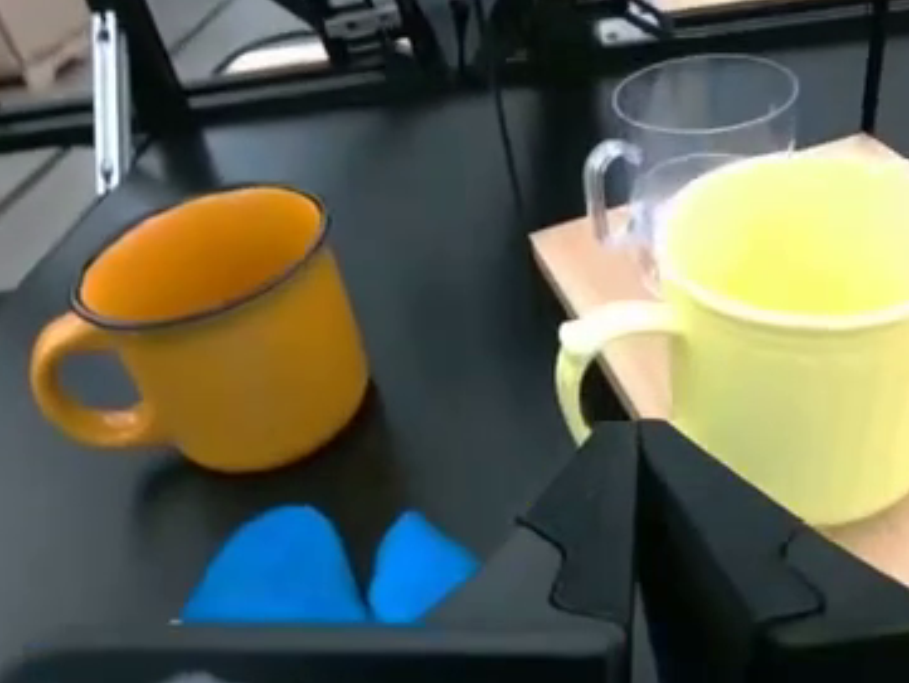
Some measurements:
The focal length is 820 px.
Rotating the image by a full turn, which half holds the yellow mug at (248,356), right or left?
A: right
B: left
B

Would rotating the camera to the right push the yellow mug further from the centre of view?
A: yes
B: no
A

